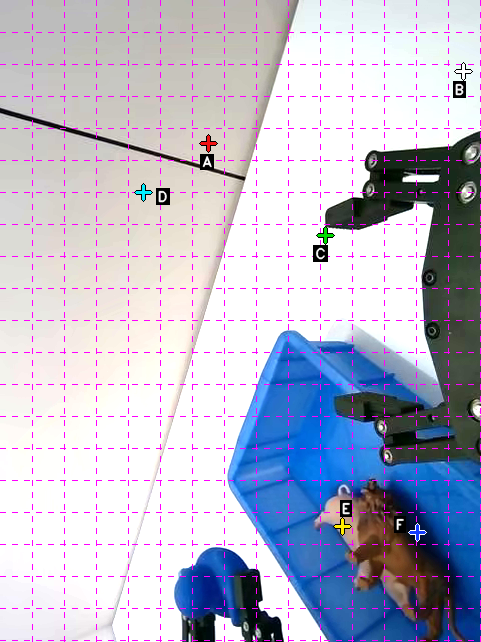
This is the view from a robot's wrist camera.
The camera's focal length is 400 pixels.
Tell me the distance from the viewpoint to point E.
0.327 m
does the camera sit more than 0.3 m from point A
Yep
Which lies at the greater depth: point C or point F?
Point C
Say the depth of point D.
0.439 m
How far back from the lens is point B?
0.281 m
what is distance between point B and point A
0.259 m
